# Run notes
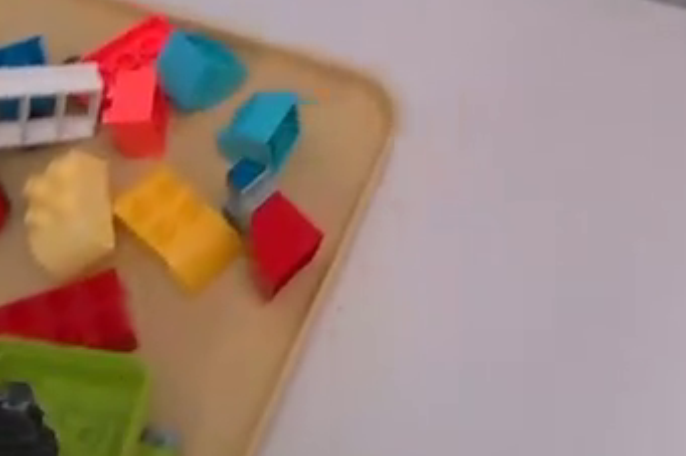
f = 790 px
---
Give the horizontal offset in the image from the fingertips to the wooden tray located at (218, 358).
85mm left, roughly.
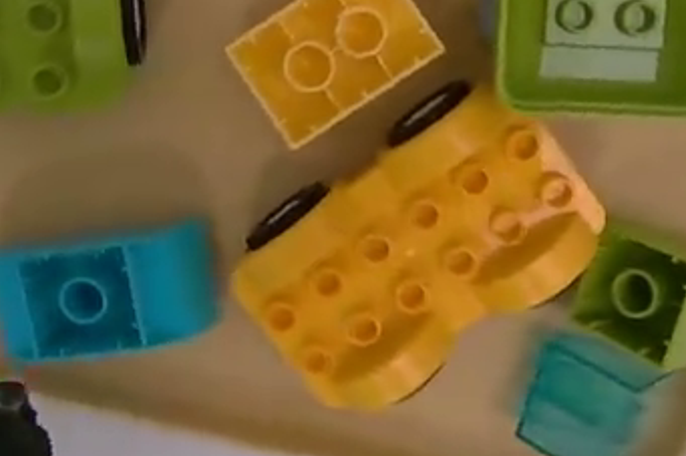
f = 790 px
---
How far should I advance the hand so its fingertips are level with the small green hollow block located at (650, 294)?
Something like 115mm.
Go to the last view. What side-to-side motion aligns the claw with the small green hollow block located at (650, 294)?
My estimate is 69mm right.
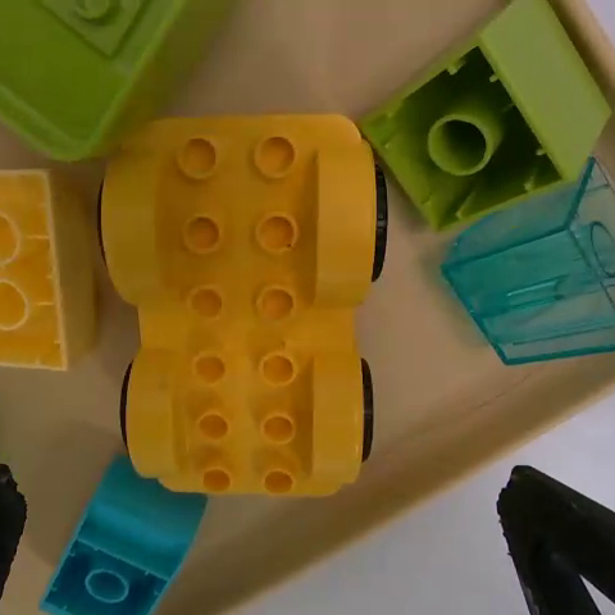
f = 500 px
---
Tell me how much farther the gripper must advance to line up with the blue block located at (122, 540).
That'd be 30mm.
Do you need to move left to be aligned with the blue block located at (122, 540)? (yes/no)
Yes
